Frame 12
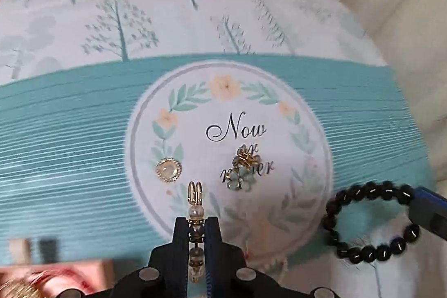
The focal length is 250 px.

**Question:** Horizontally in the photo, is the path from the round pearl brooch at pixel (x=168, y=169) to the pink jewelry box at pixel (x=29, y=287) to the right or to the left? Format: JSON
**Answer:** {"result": "left"}

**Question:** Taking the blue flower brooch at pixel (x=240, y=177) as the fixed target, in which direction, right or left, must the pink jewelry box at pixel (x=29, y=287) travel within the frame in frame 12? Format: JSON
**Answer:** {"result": "right"}

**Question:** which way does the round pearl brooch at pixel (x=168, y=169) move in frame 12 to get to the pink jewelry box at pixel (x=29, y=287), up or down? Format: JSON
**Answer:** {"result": "down"}

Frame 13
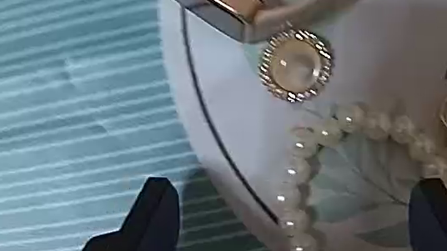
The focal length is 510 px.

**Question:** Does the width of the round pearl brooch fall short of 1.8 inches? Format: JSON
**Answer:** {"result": true}

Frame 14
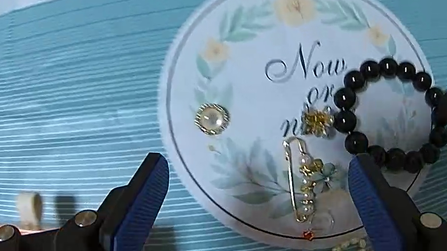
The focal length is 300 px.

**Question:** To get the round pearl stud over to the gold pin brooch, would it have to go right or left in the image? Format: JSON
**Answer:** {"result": "right"}

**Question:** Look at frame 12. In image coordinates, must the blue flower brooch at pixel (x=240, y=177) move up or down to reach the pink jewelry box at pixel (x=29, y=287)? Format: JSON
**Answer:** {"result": "down"}

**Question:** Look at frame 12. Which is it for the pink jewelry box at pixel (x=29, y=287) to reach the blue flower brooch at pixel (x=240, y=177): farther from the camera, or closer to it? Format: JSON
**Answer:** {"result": "farther"}

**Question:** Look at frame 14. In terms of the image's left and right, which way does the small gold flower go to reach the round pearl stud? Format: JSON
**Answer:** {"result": "left"}

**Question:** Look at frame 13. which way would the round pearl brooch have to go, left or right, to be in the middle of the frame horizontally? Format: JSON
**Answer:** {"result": "left"}

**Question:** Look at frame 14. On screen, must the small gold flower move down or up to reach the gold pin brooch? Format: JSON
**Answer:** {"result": "down"}

